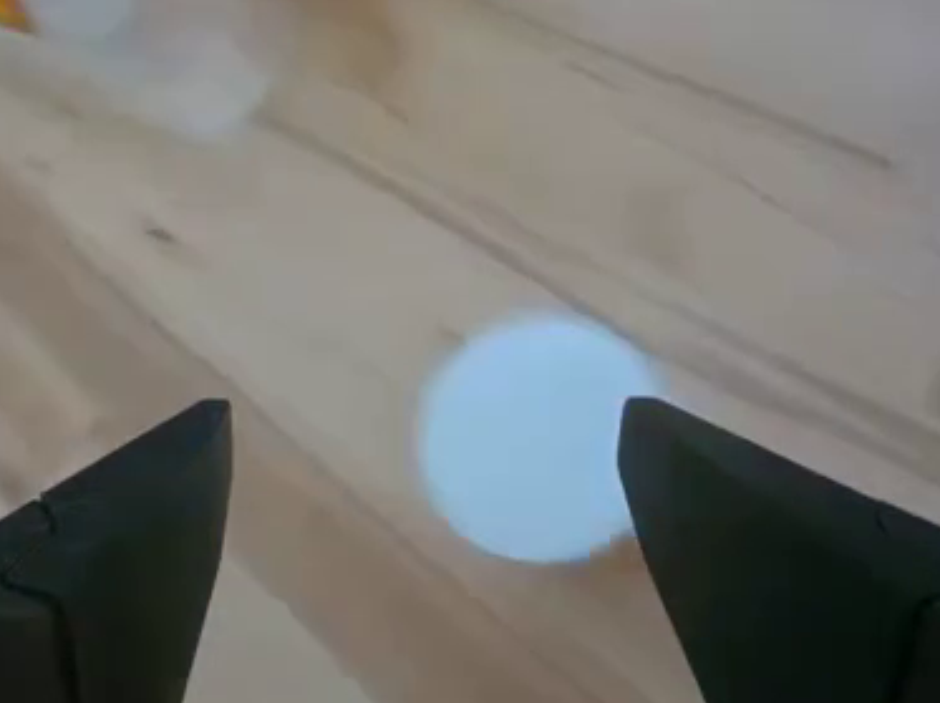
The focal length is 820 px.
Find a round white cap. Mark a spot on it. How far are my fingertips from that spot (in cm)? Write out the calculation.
Where the fingertips would meet: at (432, 429), depth ≈ 10.9 cm
Round white cap: at (525, 399), depth ≈ 15.2 cm
Forward = object depth - fingertip depth = 15.2 - 10.9 = 4.3 cm
Right of the fingertips ≈ 2.1 cm
Down from the fingertips ≈ 0.2 cm
Total distance = √(forward² + right² + down²) = √(4.3² + 2.1² + 0.2²) = 4.8 cm
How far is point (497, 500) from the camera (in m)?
0.145
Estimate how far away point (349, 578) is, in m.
0.219
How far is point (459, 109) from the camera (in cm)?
25.9
